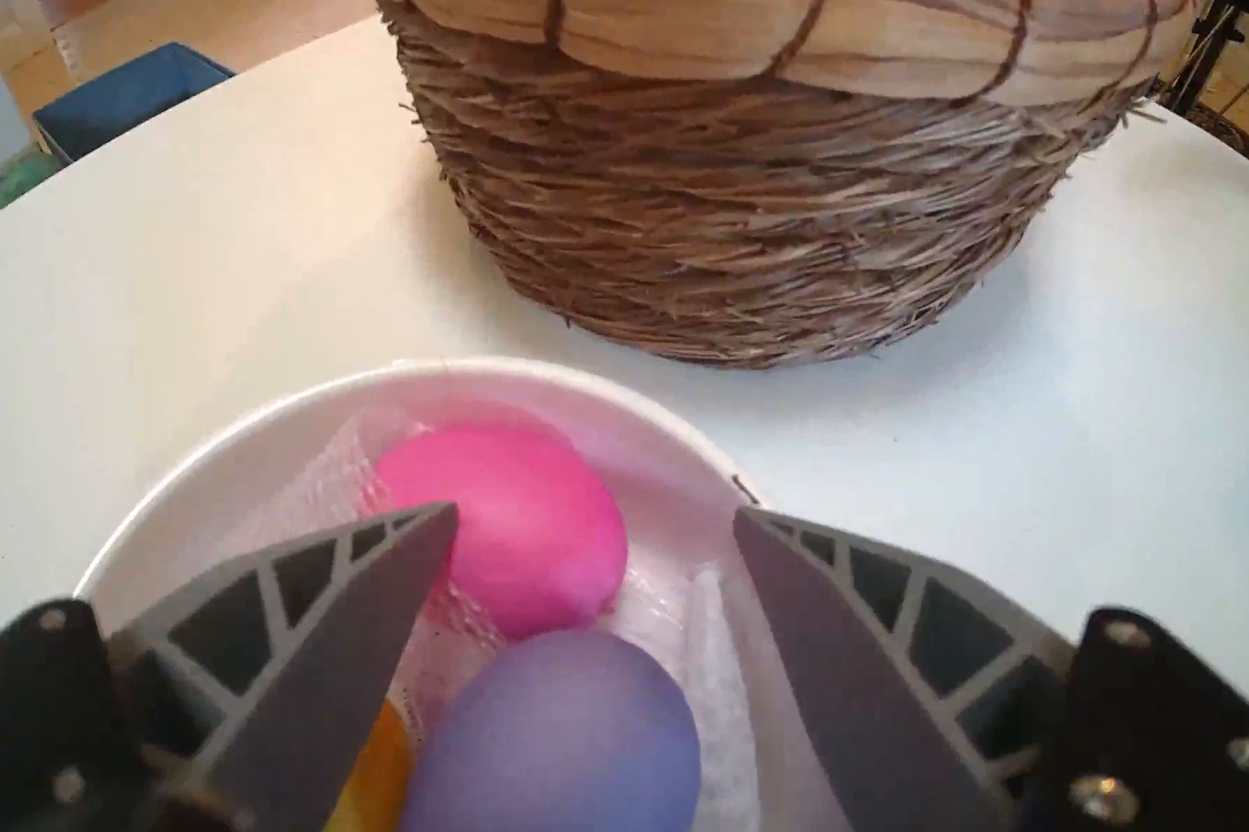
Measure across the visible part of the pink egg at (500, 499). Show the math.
Actual size ≈ 4.7 cm
Opposite edges: (439, 429), (599, 613)
Apparent size = √((599 - 439)² + (613 - 429)²) = 244 px
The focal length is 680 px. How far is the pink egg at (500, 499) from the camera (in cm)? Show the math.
Distance from the camera = focal length × actual size / apparent size = 680 × 4.7 / 244 = 13.1 cm
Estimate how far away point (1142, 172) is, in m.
0.28
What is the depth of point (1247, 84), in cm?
183.9
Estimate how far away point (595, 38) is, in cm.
11.9
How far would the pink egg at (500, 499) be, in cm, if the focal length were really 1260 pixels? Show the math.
Distance from the camera = focal length × actual size / apparent size = 1260 × 4.7 / 244 = 24.3 cm
